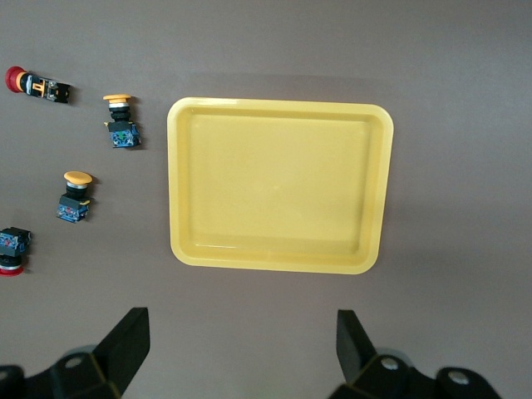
sideways + vertical offset from gripper axis to the yellow tray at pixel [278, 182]
Use centimeters.

3.0 centimeters to the right, then 4.7 centimeters up.

